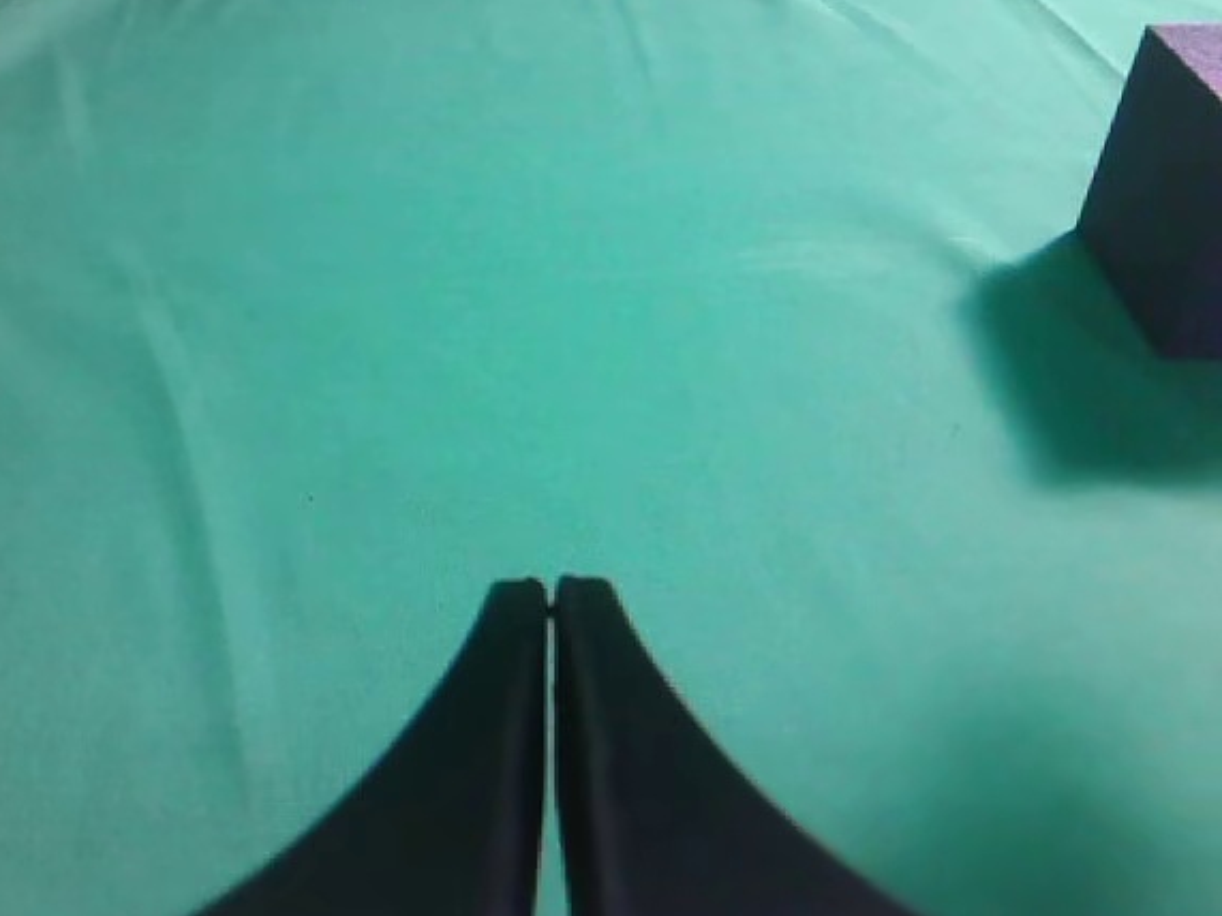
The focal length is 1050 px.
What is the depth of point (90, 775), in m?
0.25
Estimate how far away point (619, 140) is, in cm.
45.9
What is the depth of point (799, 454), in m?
0.31
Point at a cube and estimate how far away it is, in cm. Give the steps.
Position in the image: (1163, 191)
Endpoints: (1149, 26), (1149, 343)
Size in pixels = 343 - 26 = 317 px
Physical size ≈ 10.3 cm
Depth = focal length * physical size / size in pixels = 1050 * 10.3 / 317 = 34.1 cm
